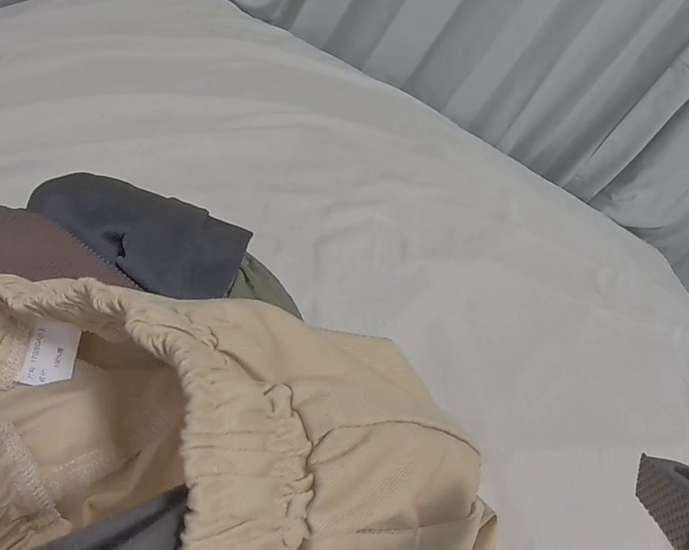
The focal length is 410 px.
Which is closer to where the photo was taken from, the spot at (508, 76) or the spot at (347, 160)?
The spot at (347, 160).
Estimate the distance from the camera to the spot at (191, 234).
264 mm.
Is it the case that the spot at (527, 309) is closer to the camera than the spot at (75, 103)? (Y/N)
N.
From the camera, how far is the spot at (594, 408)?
403 mm.
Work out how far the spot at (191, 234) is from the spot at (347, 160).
343 mm.
